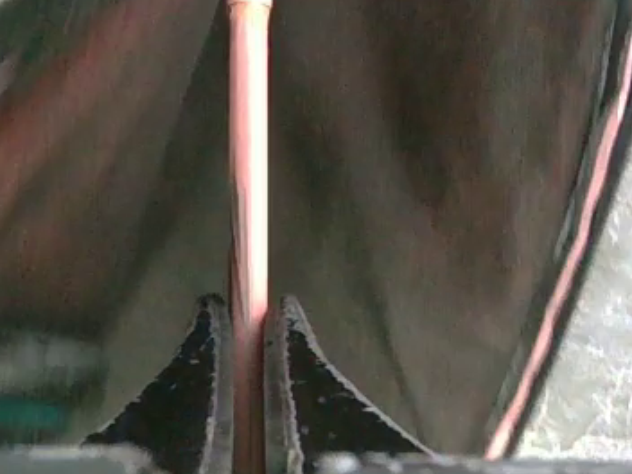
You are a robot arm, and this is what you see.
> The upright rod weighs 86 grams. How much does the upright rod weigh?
86 grams
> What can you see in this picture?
A shiny pinkish rod stands upright between two dark gripper fingers, in front of a dark, blurry surface with a pink-striped edge on the right.
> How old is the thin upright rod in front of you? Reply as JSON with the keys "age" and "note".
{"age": null, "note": "The rod's age can't be told from the photo."}
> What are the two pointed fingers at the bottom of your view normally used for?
They are normally used for gripping and holding objects.
> distance camera the point at (351, 273)
Answer in metres.
0.205
> Is the point at (403, 327) more in the foreground than the point near (248, 114)?
no
